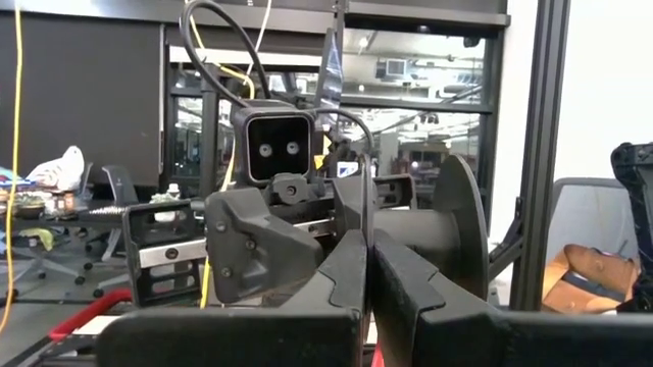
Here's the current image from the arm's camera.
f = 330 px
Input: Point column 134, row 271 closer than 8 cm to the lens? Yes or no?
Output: No.
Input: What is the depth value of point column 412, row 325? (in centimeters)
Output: 6.2 cm.
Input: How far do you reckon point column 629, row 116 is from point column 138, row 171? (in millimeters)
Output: 3928 mm.
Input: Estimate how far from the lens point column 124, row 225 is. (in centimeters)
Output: 17.1 cm.
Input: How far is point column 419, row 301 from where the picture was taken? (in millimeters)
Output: 61 mm.
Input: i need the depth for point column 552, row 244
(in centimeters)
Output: 133.8 cm.
